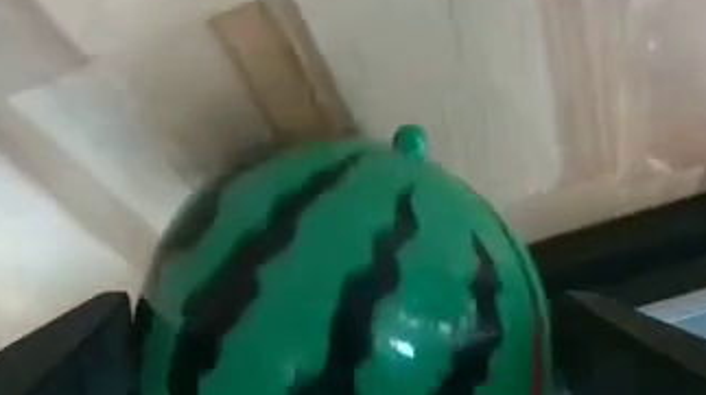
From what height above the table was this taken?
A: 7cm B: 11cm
A
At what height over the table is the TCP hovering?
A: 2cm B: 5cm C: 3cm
C
